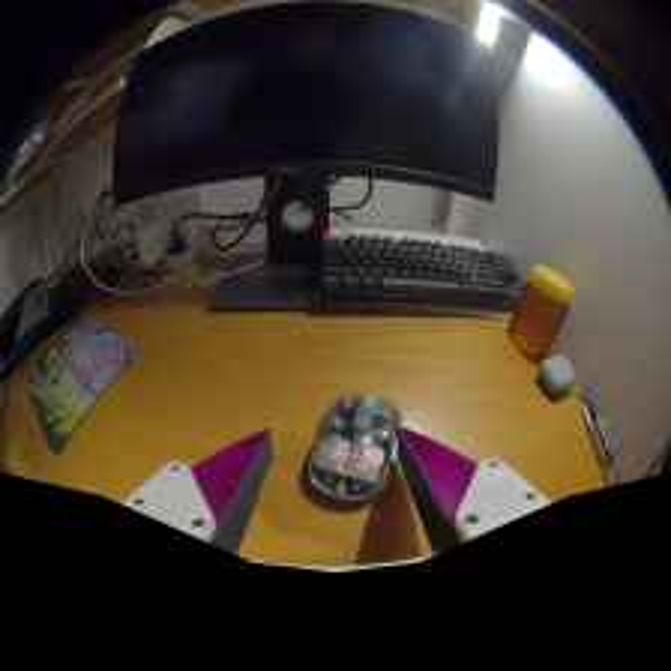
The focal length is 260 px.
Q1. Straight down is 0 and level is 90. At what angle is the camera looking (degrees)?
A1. 50°

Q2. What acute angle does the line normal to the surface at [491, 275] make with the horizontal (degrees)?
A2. 76°

